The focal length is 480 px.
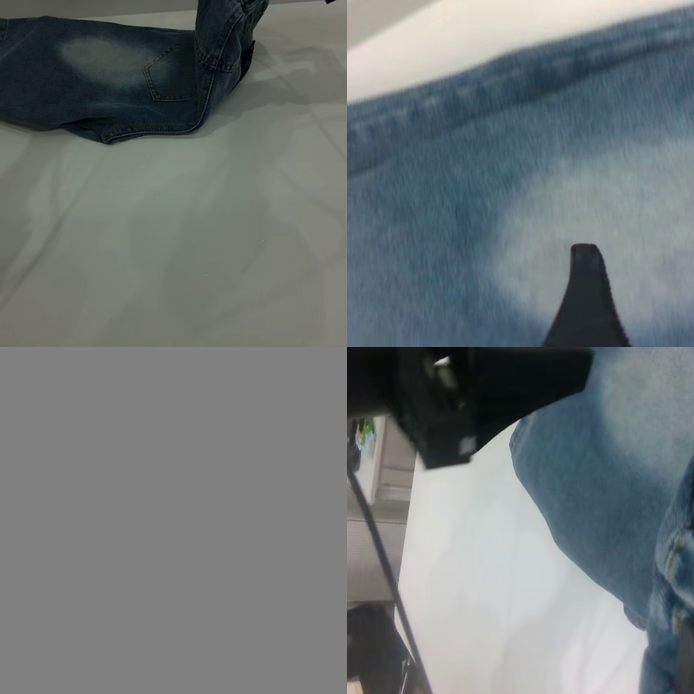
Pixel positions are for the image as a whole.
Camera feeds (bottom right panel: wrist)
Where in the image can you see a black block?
[493,370]

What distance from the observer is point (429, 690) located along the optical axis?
2.484 feet

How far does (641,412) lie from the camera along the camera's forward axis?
0.34 m

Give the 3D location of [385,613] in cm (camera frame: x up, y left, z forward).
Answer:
(-57.9, 83.5, 304.1)

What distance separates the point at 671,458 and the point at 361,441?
71.54 inches

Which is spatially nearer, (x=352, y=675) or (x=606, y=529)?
(x=606, y=529)

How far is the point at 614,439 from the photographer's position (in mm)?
355

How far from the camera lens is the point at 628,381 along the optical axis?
34.5 centimetres

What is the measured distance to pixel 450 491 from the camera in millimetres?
733

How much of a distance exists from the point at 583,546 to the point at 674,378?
0.461 feet

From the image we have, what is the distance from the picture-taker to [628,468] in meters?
0.34

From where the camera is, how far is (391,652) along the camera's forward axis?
278.0cm

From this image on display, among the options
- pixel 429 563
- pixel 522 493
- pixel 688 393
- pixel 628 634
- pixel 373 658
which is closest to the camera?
pixel 688 393

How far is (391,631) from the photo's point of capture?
2.86 meters

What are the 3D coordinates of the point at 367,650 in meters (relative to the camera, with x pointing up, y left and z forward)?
(-0.733, 0.862, 2.761)

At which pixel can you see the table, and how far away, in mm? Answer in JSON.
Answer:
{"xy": [478, 590], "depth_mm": 631}

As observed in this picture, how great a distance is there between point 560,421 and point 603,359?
0.07 m

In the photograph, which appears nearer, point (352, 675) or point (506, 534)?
point (506, 534)

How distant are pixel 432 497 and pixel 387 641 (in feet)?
7.18
